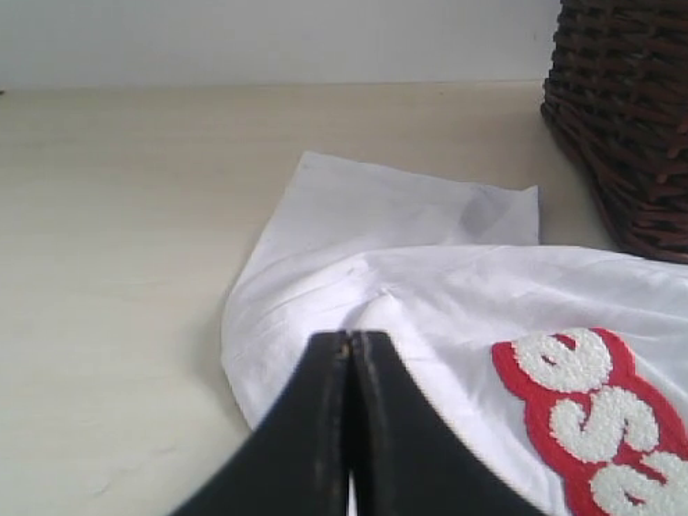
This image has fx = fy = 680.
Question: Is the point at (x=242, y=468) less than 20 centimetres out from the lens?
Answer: yes

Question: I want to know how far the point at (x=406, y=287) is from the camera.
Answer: 39.4 centimetres

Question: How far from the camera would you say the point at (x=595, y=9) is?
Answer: 44.2 centimetres

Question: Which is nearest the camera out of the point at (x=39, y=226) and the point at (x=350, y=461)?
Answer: the point at (x=350, y=461)

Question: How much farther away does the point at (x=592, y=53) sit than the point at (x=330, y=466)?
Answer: 37.7 centimetres

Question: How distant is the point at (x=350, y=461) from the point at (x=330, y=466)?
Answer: 2.3 centimetres

